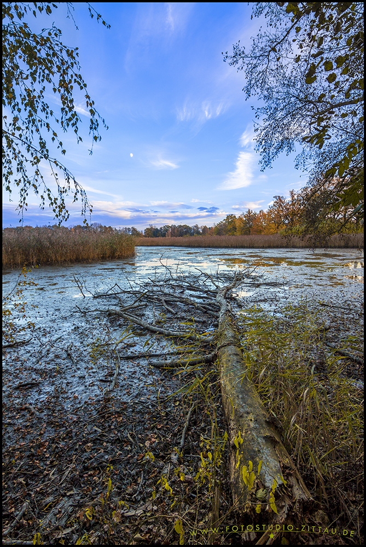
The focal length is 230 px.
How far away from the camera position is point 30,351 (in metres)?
2.93

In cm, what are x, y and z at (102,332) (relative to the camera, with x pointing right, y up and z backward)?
(-119, -88, -347)

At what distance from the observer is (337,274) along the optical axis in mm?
7480

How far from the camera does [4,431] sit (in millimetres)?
1732

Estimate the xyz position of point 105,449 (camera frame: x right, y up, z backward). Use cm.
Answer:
(-52, -118, -156)

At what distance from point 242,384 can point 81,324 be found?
2962 mm

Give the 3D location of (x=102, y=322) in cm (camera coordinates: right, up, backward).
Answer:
(-135, -82, -391)

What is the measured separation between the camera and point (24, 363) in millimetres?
2656

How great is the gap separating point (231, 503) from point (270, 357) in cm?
104

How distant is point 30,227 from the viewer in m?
11.9

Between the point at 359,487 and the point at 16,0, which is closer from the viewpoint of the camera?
the point at 359,487

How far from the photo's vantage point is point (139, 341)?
10.6 ft

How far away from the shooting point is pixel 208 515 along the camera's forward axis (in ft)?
3.72

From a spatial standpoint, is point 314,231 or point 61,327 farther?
point 314,231

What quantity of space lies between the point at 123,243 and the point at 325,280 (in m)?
11.2

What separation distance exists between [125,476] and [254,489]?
782mm

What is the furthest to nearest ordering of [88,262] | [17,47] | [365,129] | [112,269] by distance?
[88,262]
[112,269]
[17,47]
[365,129]

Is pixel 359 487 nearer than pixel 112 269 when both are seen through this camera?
Yes

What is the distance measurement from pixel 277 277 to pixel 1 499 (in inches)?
292

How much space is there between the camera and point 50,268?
1008cm

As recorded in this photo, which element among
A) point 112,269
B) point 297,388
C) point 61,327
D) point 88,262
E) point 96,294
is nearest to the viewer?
point 297,388

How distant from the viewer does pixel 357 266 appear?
9.42 meters

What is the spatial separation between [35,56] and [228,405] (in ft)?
13.3
